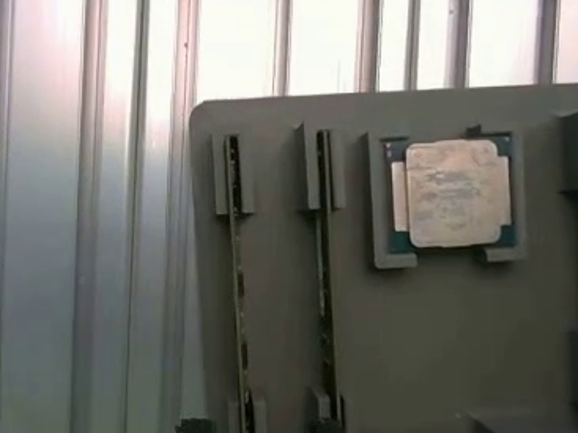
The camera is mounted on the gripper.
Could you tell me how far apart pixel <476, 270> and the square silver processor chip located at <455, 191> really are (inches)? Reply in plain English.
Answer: The straight-line distance between pixel <476, 270> and the square silver processor chip located at <455, 191> is 1.5 inches.
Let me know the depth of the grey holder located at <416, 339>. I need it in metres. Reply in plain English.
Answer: Looking through the camera, the grey holder located at <416, 339> is about 0.272 metres away.
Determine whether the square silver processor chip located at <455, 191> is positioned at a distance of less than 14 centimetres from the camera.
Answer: nope
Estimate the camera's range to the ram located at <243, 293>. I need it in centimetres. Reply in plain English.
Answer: The ram located at <243, 293> has a depth from the camera of 26.3 centimetres.
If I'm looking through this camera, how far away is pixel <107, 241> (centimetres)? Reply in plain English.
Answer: Pixel <107, 241> has a depth from the camera of 26.3 centimetres.
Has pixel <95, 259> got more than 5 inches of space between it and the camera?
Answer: yep
